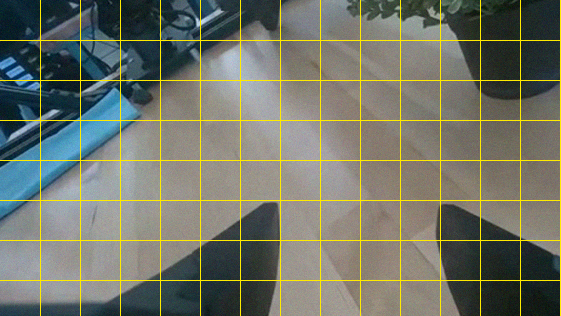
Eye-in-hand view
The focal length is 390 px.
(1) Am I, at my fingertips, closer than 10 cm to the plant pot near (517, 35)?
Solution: No
